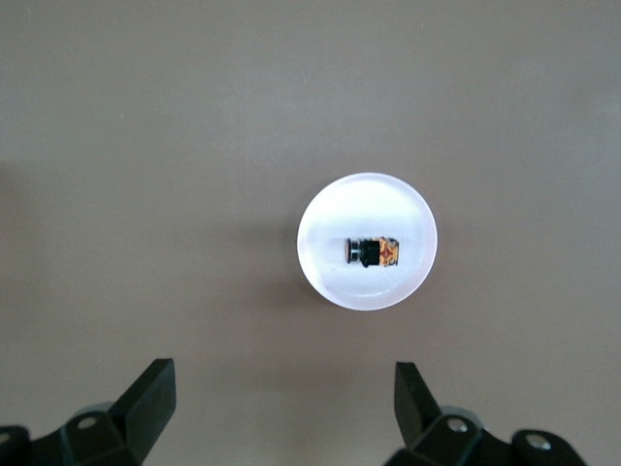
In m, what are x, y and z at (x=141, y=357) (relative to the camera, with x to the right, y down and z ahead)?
(-0.250, 0.179, 0.543)

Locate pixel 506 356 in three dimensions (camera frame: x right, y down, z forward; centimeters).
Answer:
(28.0, 17.8, 54.1)

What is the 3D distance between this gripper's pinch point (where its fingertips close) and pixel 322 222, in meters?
0.348

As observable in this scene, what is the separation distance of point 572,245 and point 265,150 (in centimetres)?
44.0

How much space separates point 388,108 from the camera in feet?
1.584

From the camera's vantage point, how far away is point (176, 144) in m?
0.491

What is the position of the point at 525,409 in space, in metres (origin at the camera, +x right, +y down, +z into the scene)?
(0.317, 0.260, 0.554)

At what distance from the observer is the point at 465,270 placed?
20.47 inches

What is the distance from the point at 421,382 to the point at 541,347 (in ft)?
1.689

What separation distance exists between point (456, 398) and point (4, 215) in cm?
69.0

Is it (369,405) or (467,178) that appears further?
(369,405)

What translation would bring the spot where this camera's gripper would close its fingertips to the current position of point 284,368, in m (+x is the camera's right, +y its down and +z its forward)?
(-0.030, 0.135, 0.382)

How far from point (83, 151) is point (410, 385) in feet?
1.714

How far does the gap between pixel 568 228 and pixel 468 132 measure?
19.4 cm

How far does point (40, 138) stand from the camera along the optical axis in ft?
1.607

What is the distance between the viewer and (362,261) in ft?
1.603

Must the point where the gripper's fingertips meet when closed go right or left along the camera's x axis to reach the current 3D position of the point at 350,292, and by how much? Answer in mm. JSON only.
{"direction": "right", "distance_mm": 63}

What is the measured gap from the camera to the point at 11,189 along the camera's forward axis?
0.502 meters

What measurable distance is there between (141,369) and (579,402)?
2.131 feet

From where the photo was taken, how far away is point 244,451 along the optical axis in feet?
1.865

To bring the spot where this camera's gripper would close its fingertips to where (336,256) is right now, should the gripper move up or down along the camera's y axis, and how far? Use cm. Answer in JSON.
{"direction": "up", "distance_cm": 2.9}

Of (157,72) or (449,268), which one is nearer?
(157,72)

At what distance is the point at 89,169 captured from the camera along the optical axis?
0.497m

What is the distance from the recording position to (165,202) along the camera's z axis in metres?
0.504

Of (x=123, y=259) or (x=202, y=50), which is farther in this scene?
(x=123, y=259)
